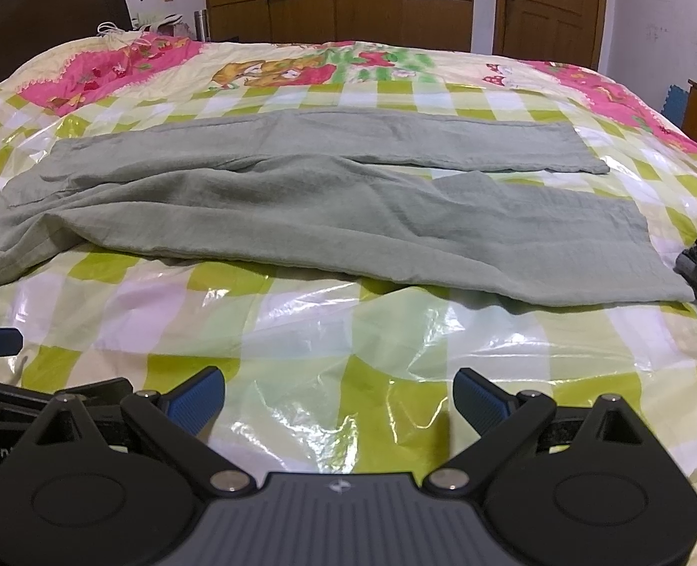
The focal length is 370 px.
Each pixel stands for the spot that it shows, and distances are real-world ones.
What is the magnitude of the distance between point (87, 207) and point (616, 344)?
0.397 metres

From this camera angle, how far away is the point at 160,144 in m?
0.405

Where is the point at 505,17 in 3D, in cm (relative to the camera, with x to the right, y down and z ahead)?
(117.8, -195.0, 204.2)

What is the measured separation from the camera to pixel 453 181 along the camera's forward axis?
0.966ft

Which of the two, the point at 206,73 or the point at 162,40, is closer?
the point at 206,73

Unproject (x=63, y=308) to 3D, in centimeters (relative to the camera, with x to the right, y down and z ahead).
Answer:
(-20.5, 1.9, 21.0)

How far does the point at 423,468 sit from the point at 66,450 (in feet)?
0.446

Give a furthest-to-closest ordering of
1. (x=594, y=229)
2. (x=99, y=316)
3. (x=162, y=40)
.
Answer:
(x=162, y=40) → (x=594, y=229) → (x=99, y=316)

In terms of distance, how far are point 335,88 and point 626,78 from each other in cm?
275.1

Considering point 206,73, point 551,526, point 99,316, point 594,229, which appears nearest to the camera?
point 551,526

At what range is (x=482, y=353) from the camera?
0.612 feet

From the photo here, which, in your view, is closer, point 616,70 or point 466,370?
point 466,370

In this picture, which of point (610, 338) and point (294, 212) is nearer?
point (610, 338)

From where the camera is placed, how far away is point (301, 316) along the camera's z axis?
203 millimetres

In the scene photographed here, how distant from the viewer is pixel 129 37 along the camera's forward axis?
3.113 ft

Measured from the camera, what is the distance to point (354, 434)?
15.5 cm

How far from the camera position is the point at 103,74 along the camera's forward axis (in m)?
0.755

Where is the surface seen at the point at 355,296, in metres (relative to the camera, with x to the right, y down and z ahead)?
(0.004, 0.008, 0.220)

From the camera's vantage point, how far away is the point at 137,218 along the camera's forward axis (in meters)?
0.253

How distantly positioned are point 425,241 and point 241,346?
0.505 ft

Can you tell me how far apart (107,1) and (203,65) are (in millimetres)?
775

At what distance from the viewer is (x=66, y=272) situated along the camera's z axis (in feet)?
0.747

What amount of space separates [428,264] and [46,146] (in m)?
0.649
